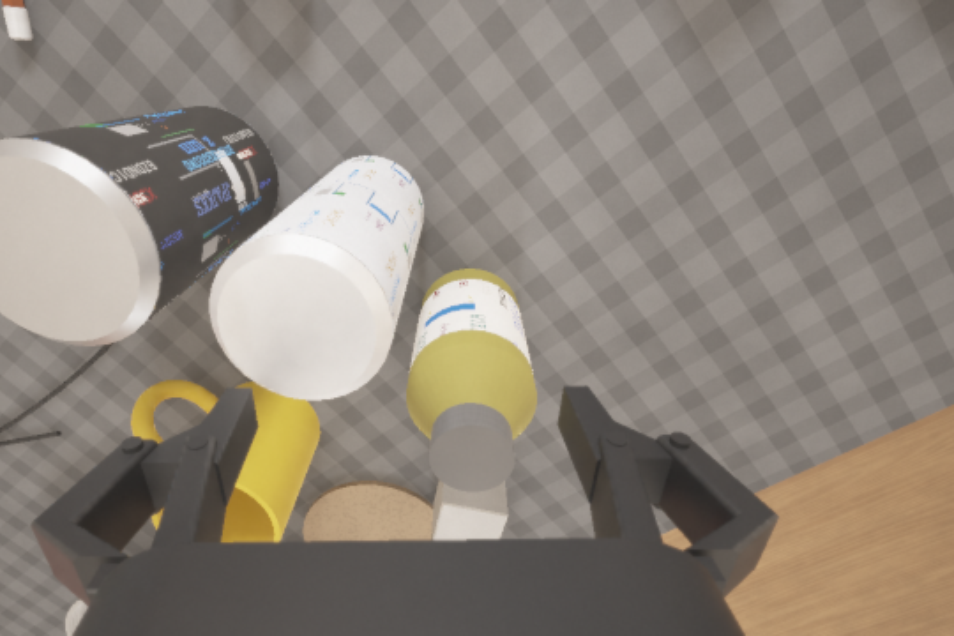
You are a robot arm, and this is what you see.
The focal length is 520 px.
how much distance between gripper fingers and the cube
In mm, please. 178 mm, roughly.
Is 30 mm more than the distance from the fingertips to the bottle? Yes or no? no
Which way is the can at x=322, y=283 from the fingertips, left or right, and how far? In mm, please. For the can at x=322, y=283: 23 mm left.
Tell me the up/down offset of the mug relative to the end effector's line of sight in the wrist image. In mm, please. 98 mm down in the tool frame.
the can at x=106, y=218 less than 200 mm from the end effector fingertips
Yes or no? yes
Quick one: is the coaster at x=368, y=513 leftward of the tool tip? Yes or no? yes
